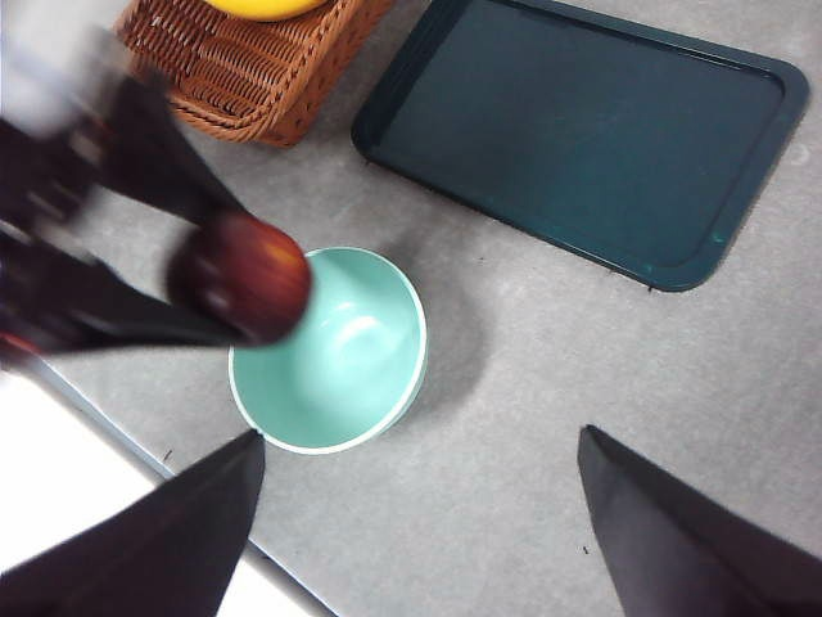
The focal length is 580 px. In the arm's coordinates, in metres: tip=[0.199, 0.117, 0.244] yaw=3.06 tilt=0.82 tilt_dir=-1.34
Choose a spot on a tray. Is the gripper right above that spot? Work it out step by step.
Tray: at (585, 135)
Where the gripper would land: (546, 512)
Offset right in the image ≈ 0.044 m
Offset up in the image ≈ 0.231 m
Image right, in the arm's axes = (cos(yaw), sin(yaw)) = (cos(3.06), sin(3.06)) = (-0.997, 0.082)
Image up, in the arm's axes = (-sin(yaw), cos(yaw)) = (-0.082, -0.997)
Move = offset right · image right + offset up · image up = 0.044 · (-0.997, 0.082) + 0.231 · (-0.082, -0.997) = (-0.063, -0.227) m
Goal = tip + move = (0.199, 0.117) + (-0.063, -0.227) = (0.136, -0.110) m
Length of the move = √((-0.063)² + (-0.227)²) = 0.236 m
Lined up (within 0.02 m)? 0.236 ≥ 0.02, so no
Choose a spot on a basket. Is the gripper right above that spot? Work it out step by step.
Basket: at (245, 71)
Where the gripper would land: (546, 512)
Offset right in the image ≈ -0.212 m
Offset up in the image ≈ 0.341 m
Image right, in the arm's axes = (cos(yaw), sin(yaw)) = (cos(3.06), sin(3.06)) = (-0.997, 0.082)
Image up, in the arm's axes = (-sin(yaw), cos(yaw)) = (-0.082, -0.997)
Move = offset right · image right + offset up · image up = -0.212 · (-0.997, 0.082) + 0.341 · (-0.082, -0.997) = (0.183, -0.357) m
Goal = tip + move = (0.199, 0.117) + (0.183, -0.357) = (0.382, -0.240) m
Length of the move = √(0.183² + (-0.357)²) = 0.401 m
Lined up (within 0.02 m)? 0.401 ≥ 0.02, so no
